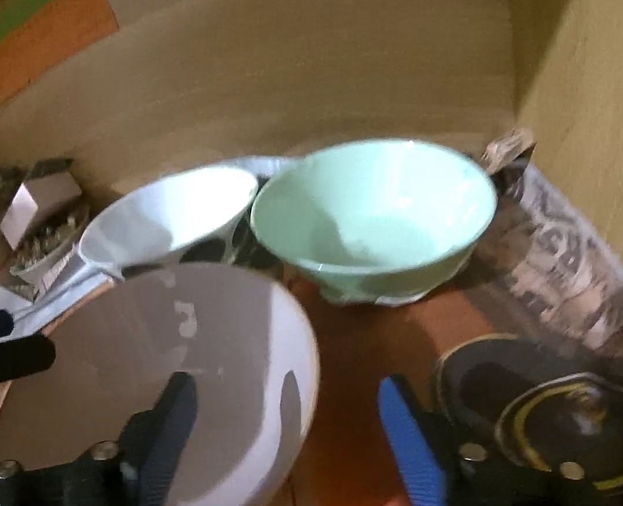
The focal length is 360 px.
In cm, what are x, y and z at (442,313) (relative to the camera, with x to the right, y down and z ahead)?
(7.2, 3.1, 18.5)

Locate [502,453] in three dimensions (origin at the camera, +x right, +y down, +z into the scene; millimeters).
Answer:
(80, 79, 115)

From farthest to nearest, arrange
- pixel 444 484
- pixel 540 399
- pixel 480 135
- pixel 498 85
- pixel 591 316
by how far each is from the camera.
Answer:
pixel 480 135, pixel 498 85, pixel 591 316, pixel 540 399, pixel 444 484

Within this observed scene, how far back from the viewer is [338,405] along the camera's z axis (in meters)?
0.15

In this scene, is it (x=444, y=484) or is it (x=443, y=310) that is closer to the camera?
(x=444, y=484)

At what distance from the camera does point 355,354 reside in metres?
0.18

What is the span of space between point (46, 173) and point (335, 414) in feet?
1.09

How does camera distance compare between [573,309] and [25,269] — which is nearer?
[573,309]

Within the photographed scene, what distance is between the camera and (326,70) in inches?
9.90

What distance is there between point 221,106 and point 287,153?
6.9cm

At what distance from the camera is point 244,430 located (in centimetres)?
14.7

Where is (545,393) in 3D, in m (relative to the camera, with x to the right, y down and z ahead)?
(0.110, 0.061, 0.131)

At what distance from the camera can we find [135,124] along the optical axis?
0.28 m

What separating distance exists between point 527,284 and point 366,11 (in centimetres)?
21.5

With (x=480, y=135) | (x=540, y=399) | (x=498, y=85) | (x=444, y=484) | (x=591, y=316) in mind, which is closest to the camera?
(x=444, y=484)

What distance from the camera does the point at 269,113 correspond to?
0.907 ft

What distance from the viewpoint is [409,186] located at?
0.24 m

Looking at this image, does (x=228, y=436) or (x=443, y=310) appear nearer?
(x=228, y=436)

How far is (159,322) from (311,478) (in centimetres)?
11.1

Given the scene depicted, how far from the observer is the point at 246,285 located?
0.16m

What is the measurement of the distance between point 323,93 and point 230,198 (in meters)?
0.11

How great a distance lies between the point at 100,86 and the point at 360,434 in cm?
32.9

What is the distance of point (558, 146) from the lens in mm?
194
